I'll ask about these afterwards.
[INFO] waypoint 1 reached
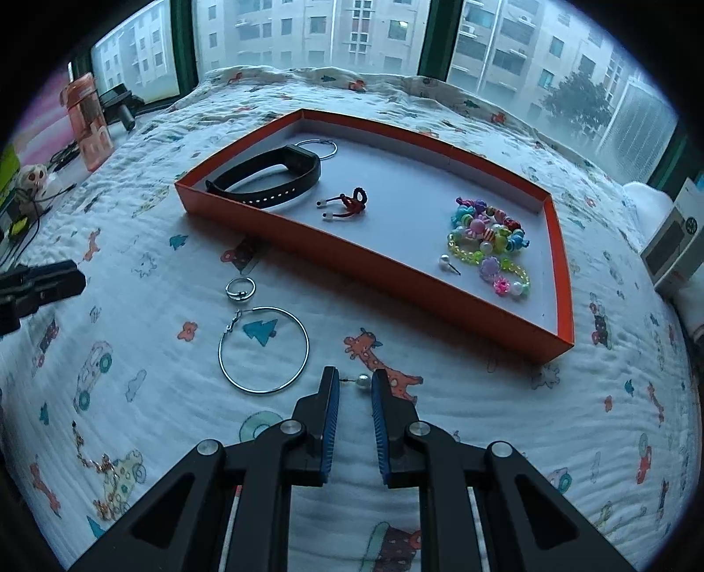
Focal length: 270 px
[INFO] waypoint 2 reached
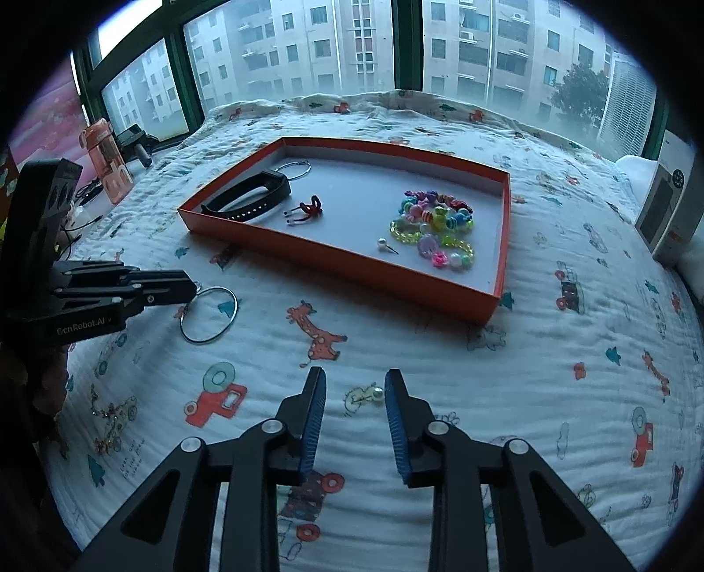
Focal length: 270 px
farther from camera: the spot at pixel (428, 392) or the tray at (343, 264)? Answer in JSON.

{"estimate": "tray at (343, 264)"}

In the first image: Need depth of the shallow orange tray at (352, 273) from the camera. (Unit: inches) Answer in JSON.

{"estimate_in": 6.2}

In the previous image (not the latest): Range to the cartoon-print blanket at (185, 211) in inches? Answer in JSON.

{"estimate_in": 7.5}

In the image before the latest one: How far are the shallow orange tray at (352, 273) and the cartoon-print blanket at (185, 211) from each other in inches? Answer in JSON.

{"estimate_in": 6.4}

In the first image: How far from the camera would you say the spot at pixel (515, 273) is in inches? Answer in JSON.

{"estimate_in": 6.9}

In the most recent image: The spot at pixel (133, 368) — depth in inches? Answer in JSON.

{"estimate_in": 6.0}

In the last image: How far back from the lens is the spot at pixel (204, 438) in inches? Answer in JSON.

{"estimate_in": 4.9}

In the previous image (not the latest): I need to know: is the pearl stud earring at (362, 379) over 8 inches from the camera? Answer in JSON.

{"estimate": false}

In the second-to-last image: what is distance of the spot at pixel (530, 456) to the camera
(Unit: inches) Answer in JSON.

{"estimate_in": 4.3}

